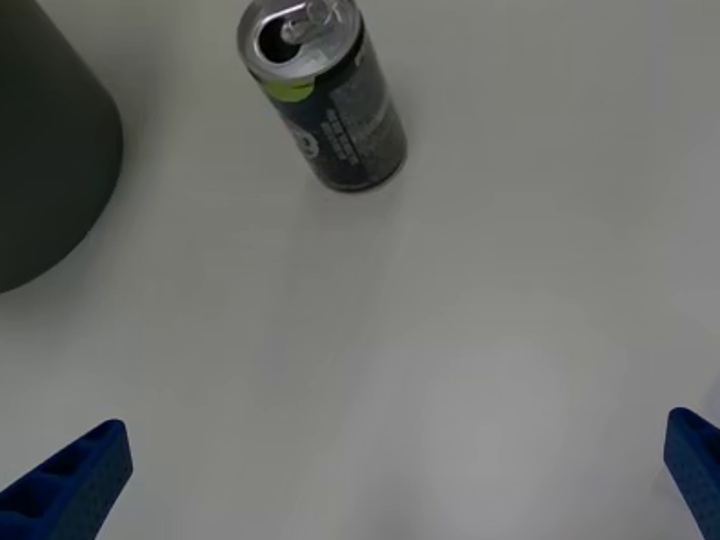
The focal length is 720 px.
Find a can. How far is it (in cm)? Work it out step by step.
Position in the image: (315, 55)
Opposite edges: (277, 106), (377, 62)
Size in pixels = sqrt((377 - 277)**2 + (106 - 62)**2) = 109 px
Real size ~ 4.6 cm
Depth = focal length * real size / size in pixels = 720 * 4.6 / 109 = 30.4 cm
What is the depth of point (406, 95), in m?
0.392
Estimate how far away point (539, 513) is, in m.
0.300
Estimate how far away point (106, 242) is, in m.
0.391
